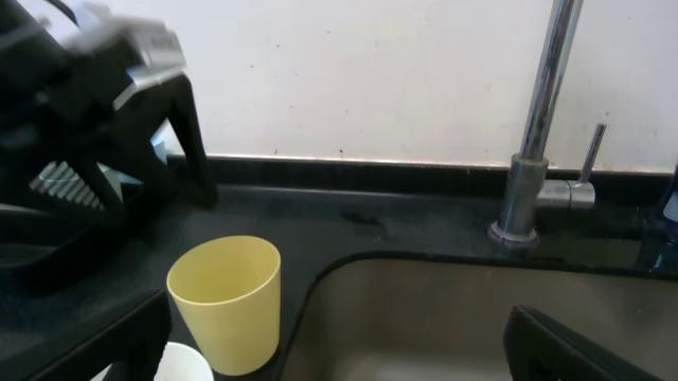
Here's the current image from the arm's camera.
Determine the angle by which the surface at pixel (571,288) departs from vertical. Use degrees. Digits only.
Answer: 32
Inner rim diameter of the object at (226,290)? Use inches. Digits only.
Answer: 2.7
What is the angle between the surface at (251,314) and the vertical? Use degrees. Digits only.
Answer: 1
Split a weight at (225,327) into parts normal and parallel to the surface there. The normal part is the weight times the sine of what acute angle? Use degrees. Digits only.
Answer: 0
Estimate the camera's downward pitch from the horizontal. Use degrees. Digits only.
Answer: 28
